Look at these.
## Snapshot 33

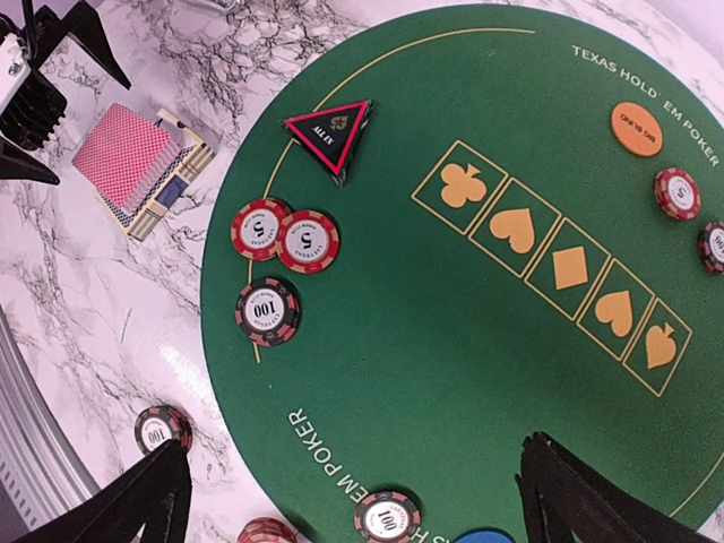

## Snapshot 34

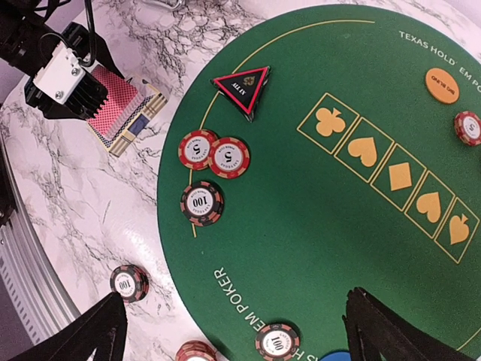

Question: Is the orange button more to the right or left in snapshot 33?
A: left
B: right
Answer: B

